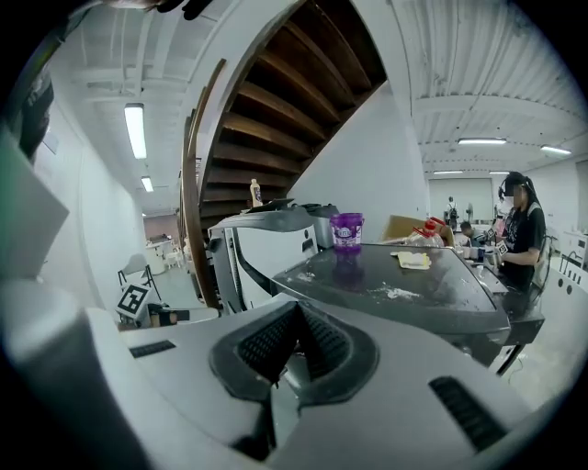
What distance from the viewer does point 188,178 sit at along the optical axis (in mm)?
1200

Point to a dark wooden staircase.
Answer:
[276, 92]

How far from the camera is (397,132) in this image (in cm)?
109.7

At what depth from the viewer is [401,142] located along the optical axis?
110.9 cm

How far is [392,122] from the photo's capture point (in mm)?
1086

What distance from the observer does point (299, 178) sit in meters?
1.900

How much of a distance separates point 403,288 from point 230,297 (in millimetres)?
940

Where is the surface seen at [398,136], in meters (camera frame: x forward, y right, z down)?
(1.103, 1.077, -1.036)

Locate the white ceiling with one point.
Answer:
(478, 92)

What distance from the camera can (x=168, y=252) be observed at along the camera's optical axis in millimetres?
3301

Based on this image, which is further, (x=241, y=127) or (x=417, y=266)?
(x=241, y=127)

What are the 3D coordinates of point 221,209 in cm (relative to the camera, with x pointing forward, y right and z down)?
(164.0, -95.9, -30.4)

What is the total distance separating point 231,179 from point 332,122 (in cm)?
132.8

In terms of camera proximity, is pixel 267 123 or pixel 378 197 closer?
pixel 267 123

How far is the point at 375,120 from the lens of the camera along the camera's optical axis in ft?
3.846

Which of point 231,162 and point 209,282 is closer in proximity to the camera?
point 231,162

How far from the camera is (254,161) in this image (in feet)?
4.234

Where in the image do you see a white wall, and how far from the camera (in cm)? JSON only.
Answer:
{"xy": [367, 165], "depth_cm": 135.3}

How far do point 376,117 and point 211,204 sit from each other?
217.3 cm

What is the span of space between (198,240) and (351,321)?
1.655 meters
